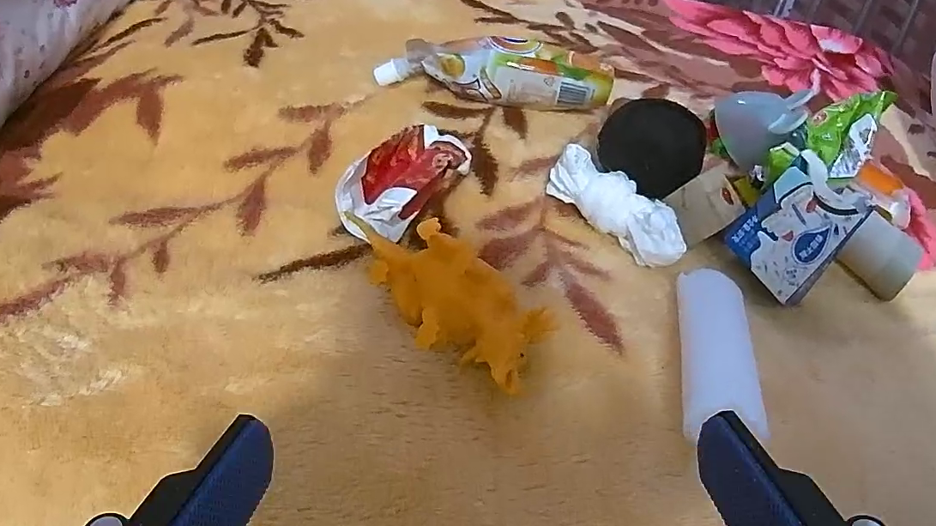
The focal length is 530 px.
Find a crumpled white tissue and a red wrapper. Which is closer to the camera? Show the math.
Crumpled white tissue: pixel (617, 203), depth ≈ 28.6 cm
Red wrapper: pixel (401, 182), depth ≈ 25.5 cm
Comparison: 25.5 < 28.6
Closer to the camera: red wrapper
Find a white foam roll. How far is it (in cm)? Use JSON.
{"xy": [719, 349], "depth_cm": 20.0}
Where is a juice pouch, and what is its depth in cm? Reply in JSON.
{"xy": [509, 71], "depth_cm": 33.7}
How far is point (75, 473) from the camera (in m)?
0.137
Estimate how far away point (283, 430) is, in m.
0.173
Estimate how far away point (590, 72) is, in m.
0.331
